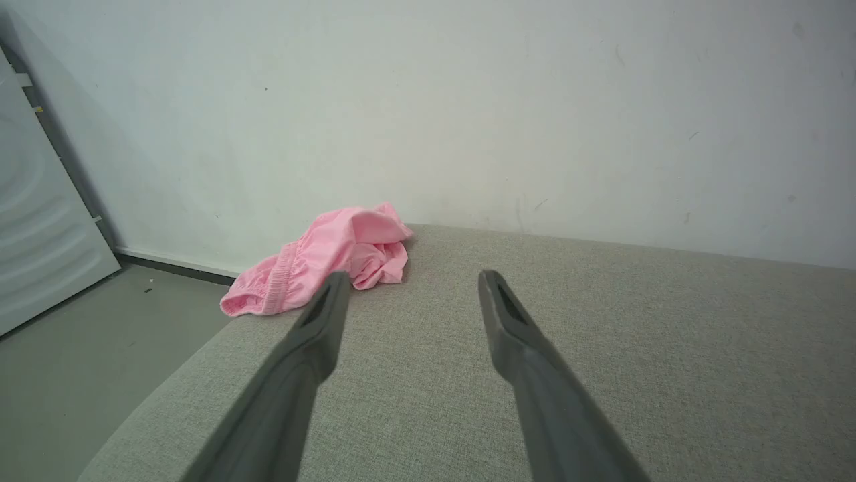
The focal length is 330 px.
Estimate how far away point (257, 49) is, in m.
0.61
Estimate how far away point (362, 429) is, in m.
0.24
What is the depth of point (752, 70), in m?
0.39
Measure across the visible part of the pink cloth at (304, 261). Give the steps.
True span ≈ 23.4 cm
Edges: (236, 279), (411, 235)
Apparent span = sqrt((411 - 236)^2 + (279 - 235)^2) = 180 px
